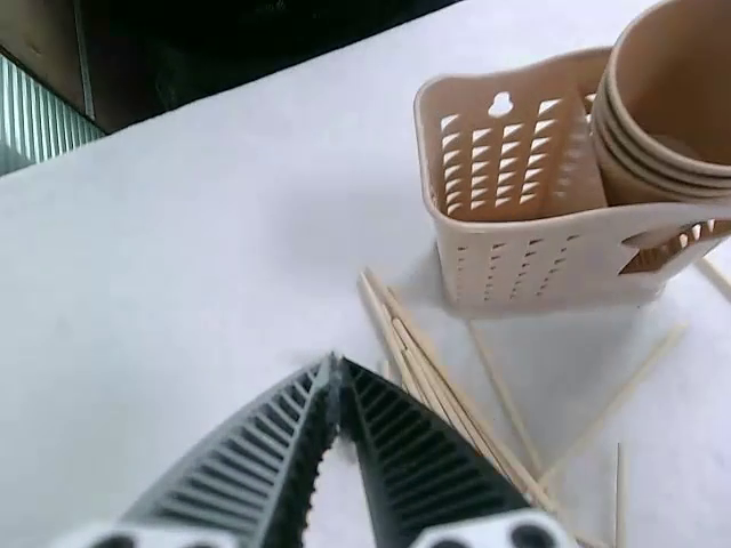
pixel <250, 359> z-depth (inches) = 14.2
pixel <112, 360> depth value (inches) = 14.9
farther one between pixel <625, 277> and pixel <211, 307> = pixel <211, 307>
